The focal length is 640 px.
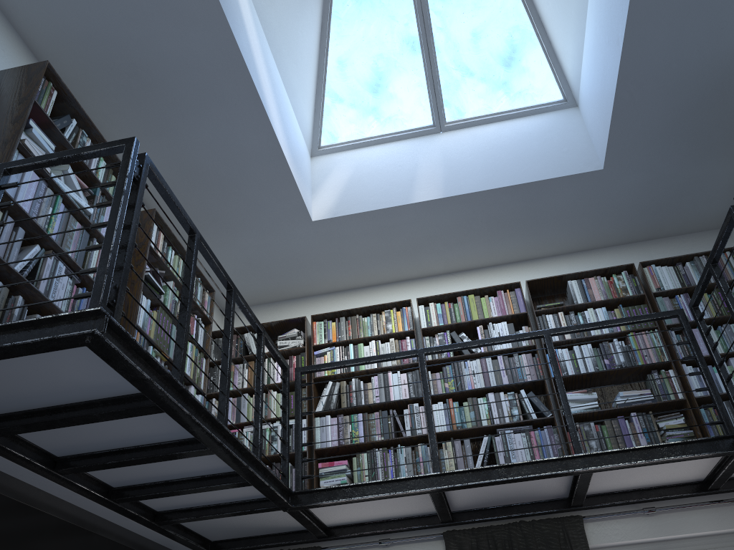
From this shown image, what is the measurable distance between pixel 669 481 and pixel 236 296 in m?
3.08

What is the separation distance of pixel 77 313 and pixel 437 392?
3.19 meters

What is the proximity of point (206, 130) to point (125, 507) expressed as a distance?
2.32m

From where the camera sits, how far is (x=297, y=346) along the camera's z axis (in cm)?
521

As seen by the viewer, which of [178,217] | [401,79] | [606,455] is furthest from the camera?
[401,79]

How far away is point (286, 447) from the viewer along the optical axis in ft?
13.0

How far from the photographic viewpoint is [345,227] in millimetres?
5045

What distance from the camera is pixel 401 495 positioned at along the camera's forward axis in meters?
3.75

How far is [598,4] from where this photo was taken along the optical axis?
4143 millimetres

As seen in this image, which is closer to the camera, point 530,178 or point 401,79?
point 530,178

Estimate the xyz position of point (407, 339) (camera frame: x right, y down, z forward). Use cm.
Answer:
(32, 72, 507)

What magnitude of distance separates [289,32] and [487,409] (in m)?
3.09

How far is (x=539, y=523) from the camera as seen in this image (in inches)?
168

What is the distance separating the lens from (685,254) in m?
5.01

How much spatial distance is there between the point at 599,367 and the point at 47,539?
144 inches

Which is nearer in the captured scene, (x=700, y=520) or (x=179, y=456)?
(x=179, y=456)

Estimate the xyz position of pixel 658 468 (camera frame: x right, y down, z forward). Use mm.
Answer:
(1808, 1357, 3941)

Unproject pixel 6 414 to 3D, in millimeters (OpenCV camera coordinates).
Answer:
(-1502, 686, 2644)

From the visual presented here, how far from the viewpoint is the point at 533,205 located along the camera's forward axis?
499 cm

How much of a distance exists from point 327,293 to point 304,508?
7.50ft

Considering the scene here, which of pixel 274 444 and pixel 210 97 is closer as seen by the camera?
pixel 210 97

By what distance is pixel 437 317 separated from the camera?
5146mm

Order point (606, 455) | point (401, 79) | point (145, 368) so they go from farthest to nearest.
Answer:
point (401, 79)
point (606, 455)
point (145, 368)
